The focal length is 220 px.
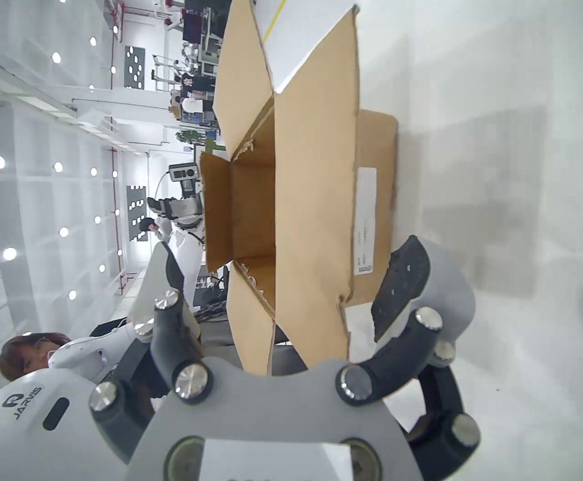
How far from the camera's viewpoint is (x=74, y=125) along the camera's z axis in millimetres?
4655

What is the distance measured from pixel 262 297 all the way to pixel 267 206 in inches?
10.99

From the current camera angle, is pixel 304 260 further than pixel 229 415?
Yes

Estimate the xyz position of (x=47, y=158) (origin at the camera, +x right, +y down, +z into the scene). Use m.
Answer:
(-4.572, -1.486, 3.968)

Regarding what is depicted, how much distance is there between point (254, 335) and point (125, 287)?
7.31 m

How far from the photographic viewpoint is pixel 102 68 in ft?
16.03

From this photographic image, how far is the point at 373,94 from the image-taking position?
0.29 m

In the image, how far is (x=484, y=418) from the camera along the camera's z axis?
0.18 m

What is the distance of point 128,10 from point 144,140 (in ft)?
10.28

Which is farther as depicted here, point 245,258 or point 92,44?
point 92,44

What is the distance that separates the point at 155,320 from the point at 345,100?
4.80 inches

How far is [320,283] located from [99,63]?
7.56 metres

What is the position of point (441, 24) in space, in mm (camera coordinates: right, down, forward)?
(163, -212, 192)

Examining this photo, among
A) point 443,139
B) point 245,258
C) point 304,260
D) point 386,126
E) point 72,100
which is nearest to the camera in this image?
point 304,260

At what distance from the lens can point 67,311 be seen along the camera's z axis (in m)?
4.35

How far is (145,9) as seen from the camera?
4790mm

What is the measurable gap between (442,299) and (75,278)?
6585mm

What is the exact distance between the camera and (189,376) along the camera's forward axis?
0.188 ft

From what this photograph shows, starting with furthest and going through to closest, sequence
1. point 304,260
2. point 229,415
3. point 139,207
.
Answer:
point 139,207 → point 304,260 → point 229,415

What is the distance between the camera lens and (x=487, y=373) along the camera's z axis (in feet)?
0.59

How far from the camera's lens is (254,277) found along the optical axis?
0.37 m

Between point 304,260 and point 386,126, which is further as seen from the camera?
point 386,126

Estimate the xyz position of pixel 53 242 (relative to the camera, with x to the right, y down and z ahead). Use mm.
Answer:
(-4533, 154, 4124)
